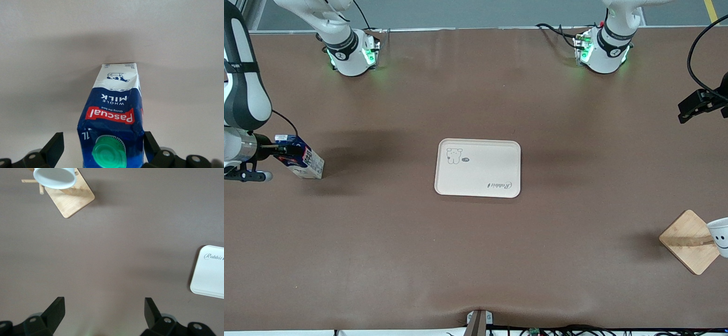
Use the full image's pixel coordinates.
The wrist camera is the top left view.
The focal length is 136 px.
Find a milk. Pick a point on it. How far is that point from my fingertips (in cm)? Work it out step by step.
Where the fingertips would meet: at (103, 133), depth ~ 16.4 cm
Milk: at (115, 111), depth ~ 14.6 cm
Ahead = object depth - fingertip depth = 14.6 - 16.4 = -1.8 cm
Right of the fingertips ~ 1.4 cm
Down from the fingertips ~ -3.0 cm
Straight-line distance = sqrt(ahead**2 + right**2 + down**2) = sqrt((-1.8)**2 + 1.4**2 + (-3.0)**2) = 3.8 cm
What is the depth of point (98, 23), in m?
0.261
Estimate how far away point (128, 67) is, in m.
0.272
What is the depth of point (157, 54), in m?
0.283
